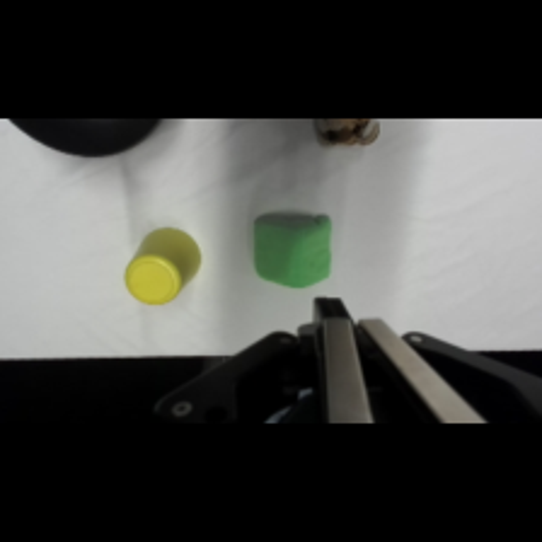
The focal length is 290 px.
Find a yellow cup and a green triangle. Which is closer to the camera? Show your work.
Yellow cup: pixel (160, 267), depth ≈ 30.8 cm
Green triangle: pixel (291, 248), depth ≈ 35.1 cm
Depths: 30.8 < 35.1
Closer to the camera: yellow cup
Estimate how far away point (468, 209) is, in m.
0.390
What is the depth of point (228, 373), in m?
0.093
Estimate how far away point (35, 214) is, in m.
0.354
